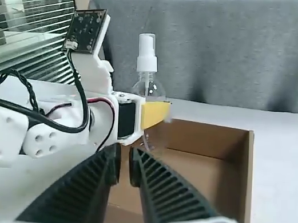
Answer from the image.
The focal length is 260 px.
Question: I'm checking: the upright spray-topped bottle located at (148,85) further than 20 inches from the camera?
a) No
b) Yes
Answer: a

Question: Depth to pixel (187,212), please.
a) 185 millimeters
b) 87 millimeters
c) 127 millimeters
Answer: b

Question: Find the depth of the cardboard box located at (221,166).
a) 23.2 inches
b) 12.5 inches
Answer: b

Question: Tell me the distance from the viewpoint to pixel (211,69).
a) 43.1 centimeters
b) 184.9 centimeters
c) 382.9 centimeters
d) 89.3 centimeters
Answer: a

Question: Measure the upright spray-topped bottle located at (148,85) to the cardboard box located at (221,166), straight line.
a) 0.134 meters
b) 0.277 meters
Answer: a

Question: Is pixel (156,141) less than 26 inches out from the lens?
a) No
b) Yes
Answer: b

